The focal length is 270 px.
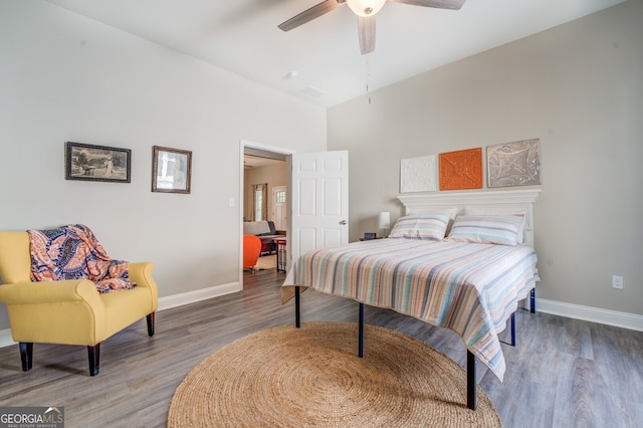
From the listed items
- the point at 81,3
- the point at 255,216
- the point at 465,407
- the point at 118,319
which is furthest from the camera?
the point at 255,216

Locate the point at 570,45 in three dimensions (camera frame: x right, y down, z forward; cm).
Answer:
(253, -171, 276)

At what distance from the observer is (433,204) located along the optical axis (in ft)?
12.1

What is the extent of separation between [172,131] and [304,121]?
2185 millimetres

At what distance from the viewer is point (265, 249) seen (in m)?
6.84

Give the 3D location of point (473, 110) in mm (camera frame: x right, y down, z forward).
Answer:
(1894, -1294, 3381)

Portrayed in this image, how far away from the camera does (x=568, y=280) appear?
2760mm

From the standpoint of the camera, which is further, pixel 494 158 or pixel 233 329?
pixel 494 158

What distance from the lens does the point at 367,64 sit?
354cm

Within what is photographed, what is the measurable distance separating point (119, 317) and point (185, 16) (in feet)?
9.01

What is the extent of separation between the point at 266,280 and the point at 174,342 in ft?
6.95

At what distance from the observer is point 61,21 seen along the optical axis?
248 cm

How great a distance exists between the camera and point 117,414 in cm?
143

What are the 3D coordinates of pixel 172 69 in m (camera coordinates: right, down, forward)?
(-1.74, -1.68, 3.16)

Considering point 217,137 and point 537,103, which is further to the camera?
point 217,137

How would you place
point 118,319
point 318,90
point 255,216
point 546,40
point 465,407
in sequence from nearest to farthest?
point 465,407 → point 118,319 → point 546,40 → point 318,90 → point 255,216

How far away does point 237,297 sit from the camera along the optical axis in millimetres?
3445

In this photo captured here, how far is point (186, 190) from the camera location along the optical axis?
10.7ft

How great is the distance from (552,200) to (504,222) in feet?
1.93

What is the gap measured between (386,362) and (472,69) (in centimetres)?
349

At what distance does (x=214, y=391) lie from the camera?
1590 millimetres

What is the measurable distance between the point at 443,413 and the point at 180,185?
128 inches
